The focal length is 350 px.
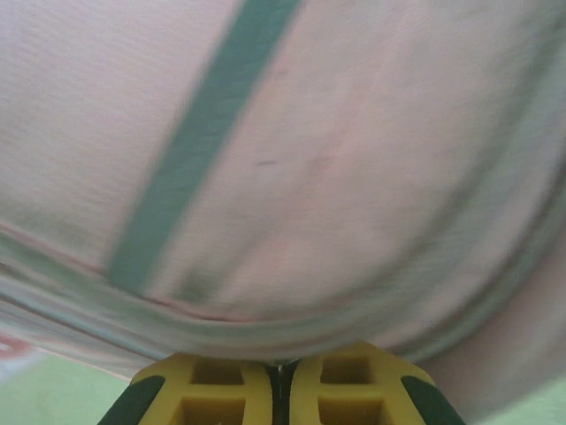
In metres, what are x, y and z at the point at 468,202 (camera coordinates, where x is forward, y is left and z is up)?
(0.114, -0.062, 0.003)

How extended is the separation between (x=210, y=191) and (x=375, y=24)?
80 mm

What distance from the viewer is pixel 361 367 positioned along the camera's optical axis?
2.74 inches

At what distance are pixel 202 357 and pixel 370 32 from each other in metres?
0.11

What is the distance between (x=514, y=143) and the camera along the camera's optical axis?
114mm

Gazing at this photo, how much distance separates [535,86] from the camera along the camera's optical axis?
4.43 inches

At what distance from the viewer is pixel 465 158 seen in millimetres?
113

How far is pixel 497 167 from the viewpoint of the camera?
0.11 metres

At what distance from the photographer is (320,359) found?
0.232ft

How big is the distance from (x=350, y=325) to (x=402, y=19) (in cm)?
10.3

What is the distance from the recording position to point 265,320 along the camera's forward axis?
112 millimetres

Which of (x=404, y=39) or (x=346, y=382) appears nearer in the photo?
(x=346, y=382)

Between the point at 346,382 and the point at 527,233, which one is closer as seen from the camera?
the point at 346,382

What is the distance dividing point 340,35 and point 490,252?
0.09 metres

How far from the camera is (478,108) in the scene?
0.376 ft

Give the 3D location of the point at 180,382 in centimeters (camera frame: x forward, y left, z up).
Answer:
(6.1, 1.8, -3.0)
